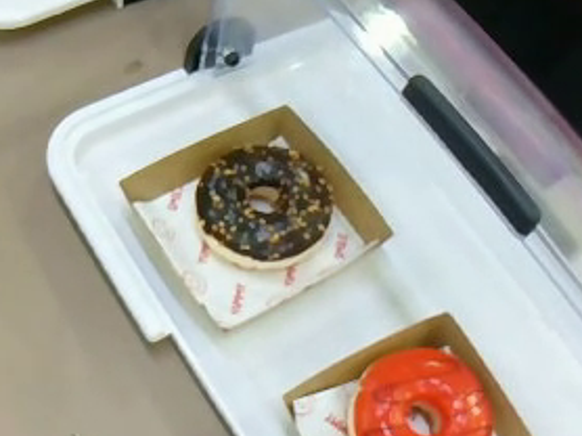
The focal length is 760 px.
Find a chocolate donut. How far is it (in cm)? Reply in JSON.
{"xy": [262, 198], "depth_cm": 51.0}
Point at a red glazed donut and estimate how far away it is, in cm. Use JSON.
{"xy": [423, 380], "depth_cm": 45.7}
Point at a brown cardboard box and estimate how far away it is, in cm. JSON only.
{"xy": [438, 332], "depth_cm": 48.7}
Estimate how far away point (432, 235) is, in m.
0.551
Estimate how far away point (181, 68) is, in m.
0.592
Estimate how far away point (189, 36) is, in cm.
60.9
